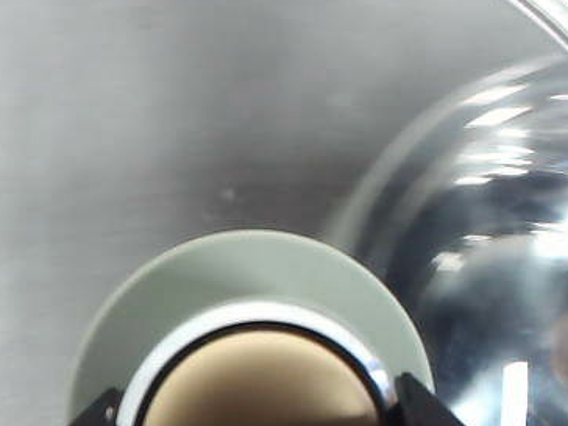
Taking 0.6 m as the threshold, is the spot at 540,370 beyond it from the camera?
no

How far from the spot at 258,259 is the spot at 540,370?
0.302 m

How far off is the spot at 183,350 from whoever took this picture?
0.108 m

